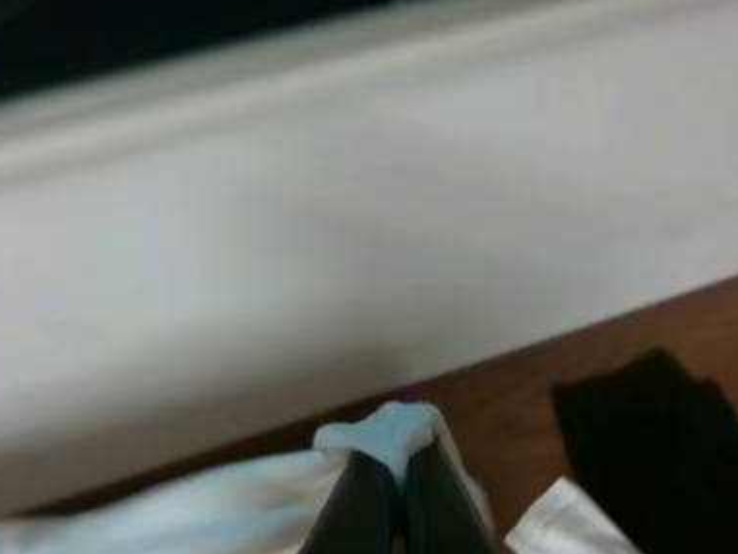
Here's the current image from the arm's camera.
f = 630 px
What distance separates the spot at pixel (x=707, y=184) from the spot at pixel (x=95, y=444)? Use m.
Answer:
0.603
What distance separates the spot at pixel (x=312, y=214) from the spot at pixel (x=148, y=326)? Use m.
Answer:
0.157
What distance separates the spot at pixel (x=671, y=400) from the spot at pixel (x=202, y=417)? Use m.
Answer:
0.445
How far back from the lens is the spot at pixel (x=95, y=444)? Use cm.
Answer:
58.2
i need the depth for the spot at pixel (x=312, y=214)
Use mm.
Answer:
454
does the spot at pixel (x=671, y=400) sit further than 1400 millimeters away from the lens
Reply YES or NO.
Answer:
NO
